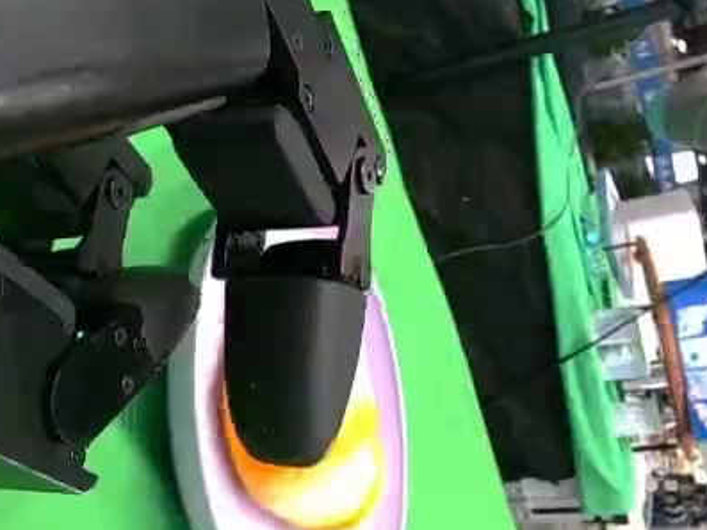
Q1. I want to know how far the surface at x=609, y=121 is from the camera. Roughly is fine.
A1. Approximately 540 cm

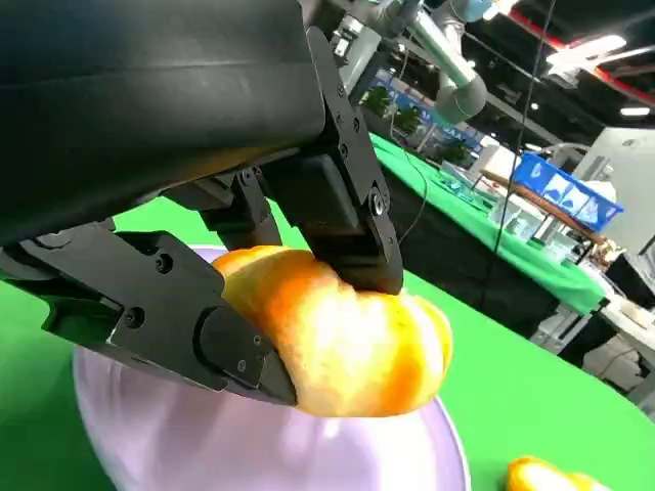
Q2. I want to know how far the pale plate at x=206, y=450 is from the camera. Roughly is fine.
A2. Approximately 16 cm

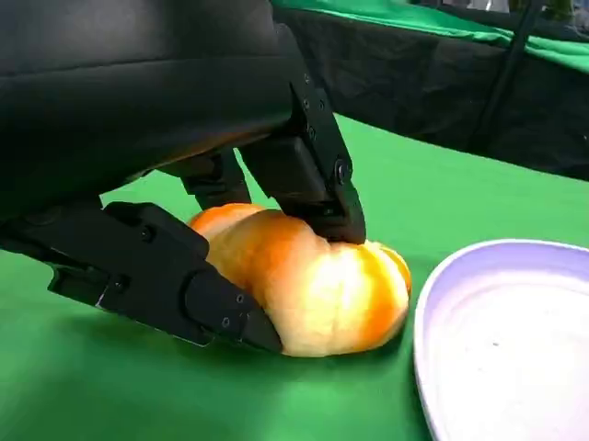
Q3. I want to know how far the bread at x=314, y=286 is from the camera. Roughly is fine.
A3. Approximately 12 cm

